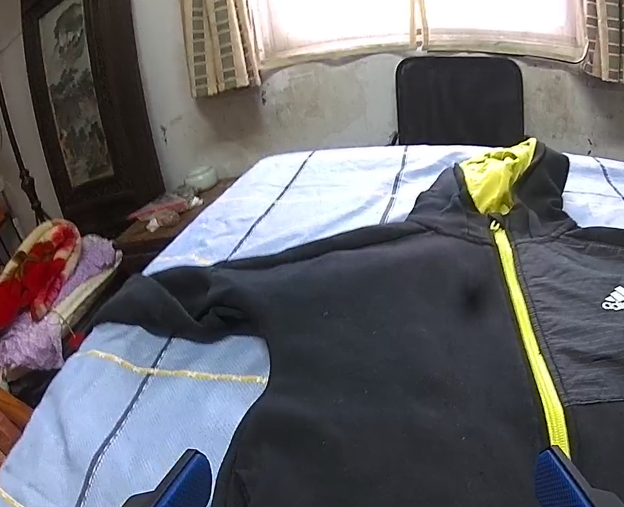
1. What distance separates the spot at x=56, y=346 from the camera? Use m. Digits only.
1.134
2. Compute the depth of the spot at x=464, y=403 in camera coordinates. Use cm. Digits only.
20.2
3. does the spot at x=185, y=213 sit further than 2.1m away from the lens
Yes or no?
No.
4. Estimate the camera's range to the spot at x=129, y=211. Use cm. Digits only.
158.0
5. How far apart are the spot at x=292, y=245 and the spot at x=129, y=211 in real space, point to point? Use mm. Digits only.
1391
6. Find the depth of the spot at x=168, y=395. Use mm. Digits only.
272
